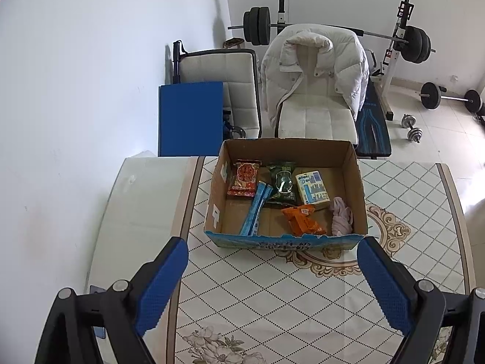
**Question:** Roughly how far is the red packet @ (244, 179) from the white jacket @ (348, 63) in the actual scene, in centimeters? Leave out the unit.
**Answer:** 89.3

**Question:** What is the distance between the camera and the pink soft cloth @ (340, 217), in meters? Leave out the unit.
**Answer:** 0.490

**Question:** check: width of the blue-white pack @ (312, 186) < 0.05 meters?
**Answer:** No

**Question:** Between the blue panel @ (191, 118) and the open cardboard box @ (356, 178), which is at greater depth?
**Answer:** blue panel

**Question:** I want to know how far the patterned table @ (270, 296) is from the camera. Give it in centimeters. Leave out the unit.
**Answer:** 44.9

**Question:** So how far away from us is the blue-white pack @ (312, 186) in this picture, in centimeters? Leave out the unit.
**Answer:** 53.4

